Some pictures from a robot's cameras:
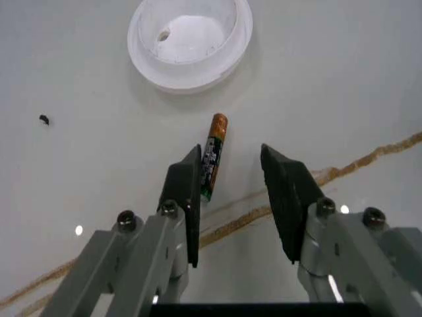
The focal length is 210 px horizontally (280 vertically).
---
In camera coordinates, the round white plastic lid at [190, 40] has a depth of 0.149 m.
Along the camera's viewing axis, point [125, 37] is 0.161 m out.
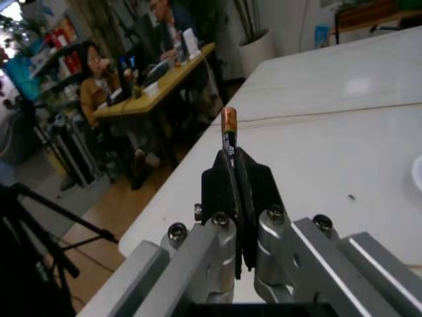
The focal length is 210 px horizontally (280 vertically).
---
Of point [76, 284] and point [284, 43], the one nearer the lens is point [76, 284].
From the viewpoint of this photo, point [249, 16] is 2.195 m away.
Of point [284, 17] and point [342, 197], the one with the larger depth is point [284, 17].
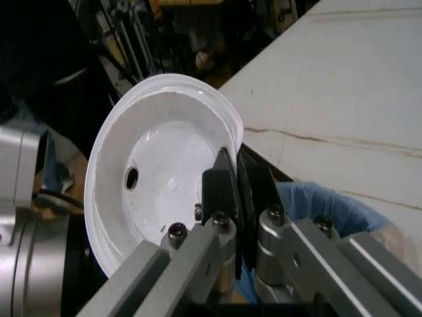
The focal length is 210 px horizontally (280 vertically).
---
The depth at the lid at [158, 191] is 0.176 m.
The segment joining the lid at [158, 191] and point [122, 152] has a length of 0.038 m.
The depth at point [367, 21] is 0.470 m.
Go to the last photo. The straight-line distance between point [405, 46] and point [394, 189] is 0.261 m.
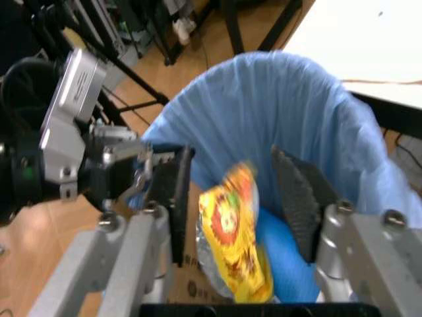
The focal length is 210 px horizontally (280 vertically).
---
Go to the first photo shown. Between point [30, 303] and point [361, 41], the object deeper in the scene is point [361, 41].
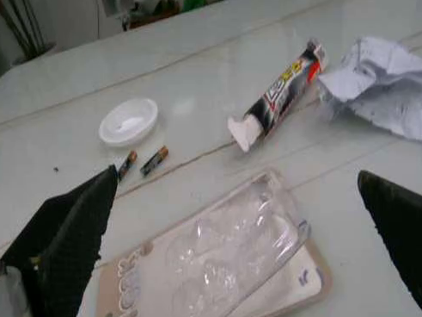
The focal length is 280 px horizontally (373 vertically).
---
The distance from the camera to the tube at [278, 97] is 0.323 m.
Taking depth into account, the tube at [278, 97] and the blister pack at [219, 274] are 0.176 m apart.
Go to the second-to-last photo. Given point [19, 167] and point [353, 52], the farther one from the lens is point [353, 52].
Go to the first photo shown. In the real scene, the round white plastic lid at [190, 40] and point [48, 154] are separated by 0.106 m, point to point.
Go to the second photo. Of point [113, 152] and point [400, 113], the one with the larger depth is point [113, 152].
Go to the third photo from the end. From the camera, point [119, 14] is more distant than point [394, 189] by 2.118 m.
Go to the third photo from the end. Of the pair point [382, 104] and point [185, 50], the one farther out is point [185, 50].
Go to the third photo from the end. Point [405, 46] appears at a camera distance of 0.380 m.
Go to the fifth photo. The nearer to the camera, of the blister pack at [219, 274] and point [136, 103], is the blister pack at [219, 274].
